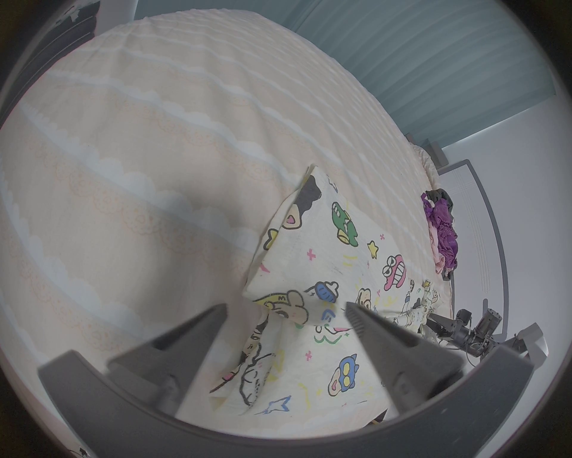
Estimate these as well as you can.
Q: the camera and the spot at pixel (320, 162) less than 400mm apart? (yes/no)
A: yes
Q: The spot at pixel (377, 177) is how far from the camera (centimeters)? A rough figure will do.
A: Its depth is about 27cm.
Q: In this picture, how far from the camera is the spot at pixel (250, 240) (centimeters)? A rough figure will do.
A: It's 11cm away.
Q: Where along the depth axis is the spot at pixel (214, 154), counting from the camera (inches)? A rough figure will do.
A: 4in, roughly.
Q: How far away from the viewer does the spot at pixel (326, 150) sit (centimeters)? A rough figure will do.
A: 19cm.
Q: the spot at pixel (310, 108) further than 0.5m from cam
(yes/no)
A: no
